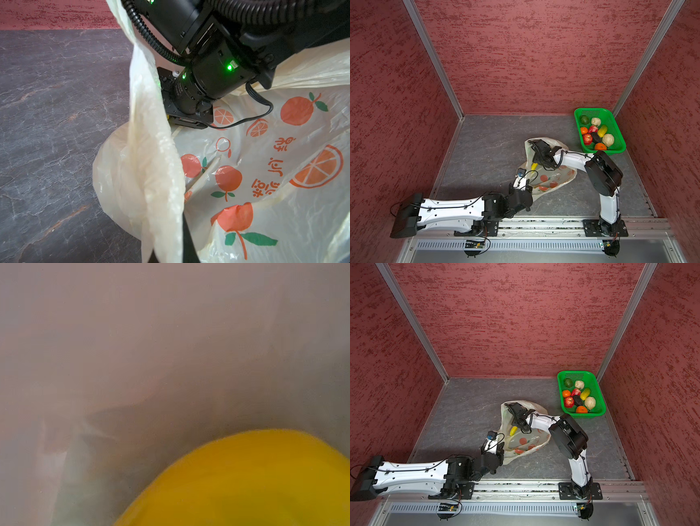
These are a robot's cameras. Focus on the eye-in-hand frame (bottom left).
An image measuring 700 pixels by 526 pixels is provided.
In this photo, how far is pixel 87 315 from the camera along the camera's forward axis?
106 millimetres

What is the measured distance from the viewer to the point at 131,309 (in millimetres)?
102

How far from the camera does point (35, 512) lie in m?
0.123

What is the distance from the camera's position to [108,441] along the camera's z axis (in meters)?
0.110

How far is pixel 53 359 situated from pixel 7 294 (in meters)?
0.036

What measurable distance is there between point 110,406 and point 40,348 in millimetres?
40

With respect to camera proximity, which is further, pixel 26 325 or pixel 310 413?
pixel 26 325

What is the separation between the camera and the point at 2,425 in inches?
4.83

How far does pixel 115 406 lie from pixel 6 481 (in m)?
0.069

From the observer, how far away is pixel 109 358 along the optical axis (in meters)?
0.106

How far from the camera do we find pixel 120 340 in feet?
0.342

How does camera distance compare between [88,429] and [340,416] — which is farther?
[88,429]

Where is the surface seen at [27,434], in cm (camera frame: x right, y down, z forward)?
(-6.8, 1.7, 12.0)

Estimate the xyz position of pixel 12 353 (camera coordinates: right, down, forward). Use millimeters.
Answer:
(-74, -17, 117)

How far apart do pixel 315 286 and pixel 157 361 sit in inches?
2.19

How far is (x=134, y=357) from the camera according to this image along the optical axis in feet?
0.340

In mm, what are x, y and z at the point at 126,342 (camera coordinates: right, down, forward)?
(-19, -19, 104)

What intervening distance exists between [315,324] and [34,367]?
109mm

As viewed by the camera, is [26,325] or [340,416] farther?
[26,325]

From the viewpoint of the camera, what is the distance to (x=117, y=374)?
10.6cm
